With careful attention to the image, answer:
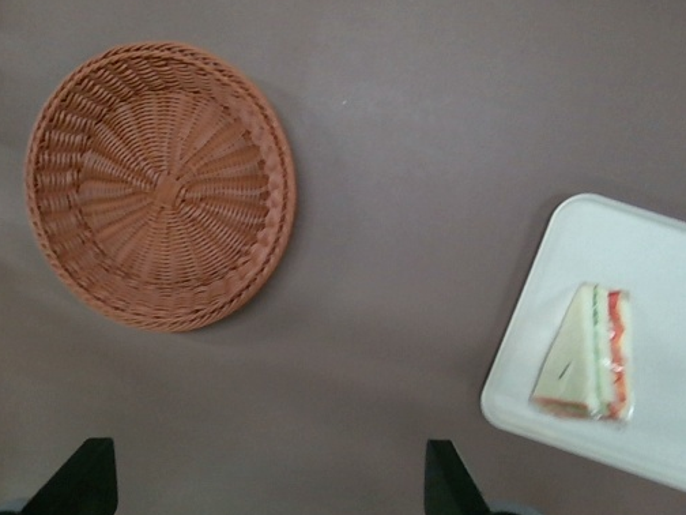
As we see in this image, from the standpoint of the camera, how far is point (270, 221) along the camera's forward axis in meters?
0.56

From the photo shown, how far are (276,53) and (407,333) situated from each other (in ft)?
1.09

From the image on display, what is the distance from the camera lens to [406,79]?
1.830 ft

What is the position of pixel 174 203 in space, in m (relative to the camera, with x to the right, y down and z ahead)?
(-0.185, -0.059, 0.575)

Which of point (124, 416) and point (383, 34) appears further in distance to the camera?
point (124, 416)

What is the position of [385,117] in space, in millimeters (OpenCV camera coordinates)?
(44, -146, 564)

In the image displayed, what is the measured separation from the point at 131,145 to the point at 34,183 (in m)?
0.11

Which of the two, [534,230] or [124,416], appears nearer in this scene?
[534,230]

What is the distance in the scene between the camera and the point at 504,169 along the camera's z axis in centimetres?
56.2

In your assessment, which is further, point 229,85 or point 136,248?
point 136,248

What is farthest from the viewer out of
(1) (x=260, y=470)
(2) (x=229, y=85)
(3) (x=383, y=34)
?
(1) (x=260, y=470)

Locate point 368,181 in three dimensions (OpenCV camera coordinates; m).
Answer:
(0.026, -0.080, 0.572)

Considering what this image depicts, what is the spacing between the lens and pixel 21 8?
576 millimetres

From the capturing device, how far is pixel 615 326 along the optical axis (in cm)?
53.1

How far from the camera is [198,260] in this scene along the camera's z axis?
581mm

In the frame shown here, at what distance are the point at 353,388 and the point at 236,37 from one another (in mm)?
405

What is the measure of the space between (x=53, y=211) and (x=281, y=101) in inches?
10.87

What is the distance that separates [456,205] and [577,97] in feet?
0.52

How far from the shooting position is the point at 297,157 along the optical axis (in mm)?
573

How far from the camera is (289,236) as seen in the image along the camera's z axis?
1.915 feet

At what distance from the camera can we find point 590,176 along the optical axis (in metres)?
0.56

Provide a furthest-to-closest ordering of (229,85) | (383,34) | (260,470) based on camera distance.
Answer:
(260,470) → (383,34) → (229,85)

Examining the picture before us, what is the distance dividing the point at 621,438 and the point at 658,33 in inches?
16.45
